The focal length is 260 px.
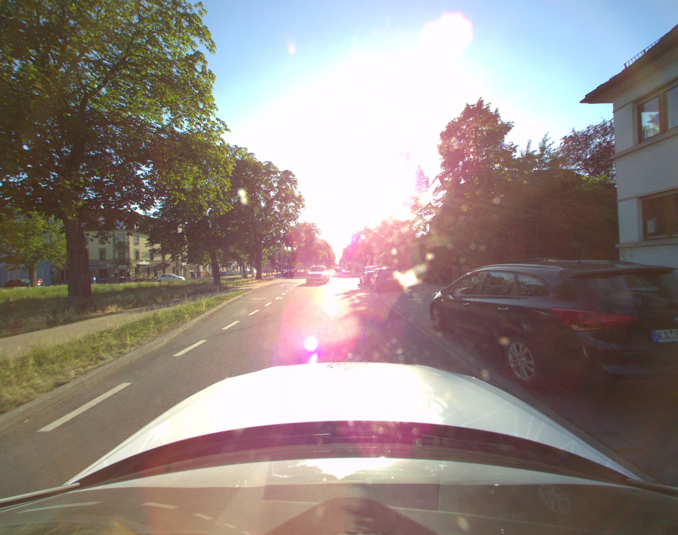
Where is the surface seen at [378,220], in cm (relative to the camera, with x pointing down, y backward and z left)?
(-615, -3362, -522)

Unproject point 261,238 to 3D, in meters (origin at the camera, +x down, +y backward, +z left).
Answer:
(-3.11, -28.16, 8.46)

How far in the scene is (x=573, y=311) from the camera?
2.58m

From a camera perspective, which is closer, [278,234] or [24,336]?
[24,336]

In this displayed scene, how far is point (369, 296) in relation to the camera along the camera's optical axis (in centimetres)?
1299

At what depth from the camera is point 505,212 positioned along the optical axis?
12.8m

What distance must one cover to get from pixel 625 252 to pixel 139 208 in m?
18.7

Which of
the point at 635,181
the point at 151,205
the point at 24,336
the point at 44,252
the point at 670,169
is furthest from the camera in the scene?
the point at 44,252

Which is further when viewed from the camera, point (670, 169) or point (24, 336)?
point (670, 169)

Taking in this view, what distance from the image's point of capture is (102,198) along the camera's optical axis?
32.1 ft

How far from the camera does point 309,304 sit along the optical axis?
10.8m

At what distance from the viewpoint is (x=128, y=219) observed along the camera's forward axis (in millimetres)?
9784

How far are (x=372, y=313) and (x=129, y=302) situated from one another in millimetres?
9655

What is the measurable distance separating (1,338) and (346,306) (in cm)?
871

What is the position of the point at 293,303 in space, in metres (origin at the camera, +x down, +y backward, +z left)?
(1.52, -11.02, 1.92)

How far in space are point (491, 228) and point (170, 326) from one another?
594 inches

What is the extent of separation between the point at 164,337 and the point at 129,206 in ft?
25.0

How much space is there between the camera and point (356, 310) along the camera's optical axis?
29.1 ft

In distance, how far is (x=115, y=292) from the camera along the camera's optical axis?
14585 millimetres

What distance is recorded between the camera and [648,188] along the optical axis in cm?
760

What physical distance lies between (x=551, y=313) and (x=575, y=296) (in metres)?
0.28

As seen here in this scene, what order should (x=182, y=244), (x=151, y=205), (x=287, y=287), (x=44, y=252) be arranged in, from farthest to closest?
1. (x=44, y=252)
2. (x=287, y=287)
3. (x=182, y=244)
4. (x=151, y=205)

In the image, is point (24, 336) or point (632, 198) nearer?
point (24, 336)
